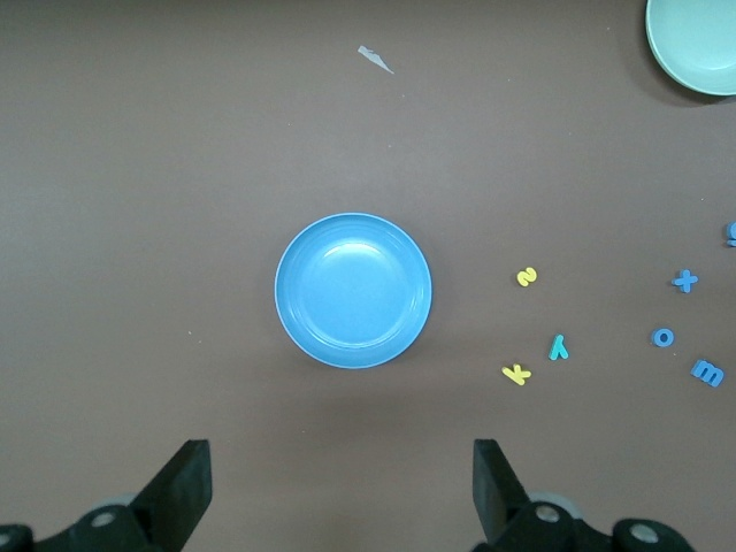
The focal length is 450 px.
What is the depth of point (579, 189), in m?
0.57
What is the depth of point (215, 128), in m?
0.57
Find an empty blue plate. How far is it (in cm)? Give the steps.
Location: (353, 290)
Edge pixels: (274, 290), (431, 290)
Size in pixels = 431 - 274 = 157 px
Actual size: about 19.9 cm
Distance from the camera = focal length * actual size / size in pixels = 450 * 19.9 / 157 = 57.0 cm
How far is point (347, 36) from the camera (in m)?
0.56
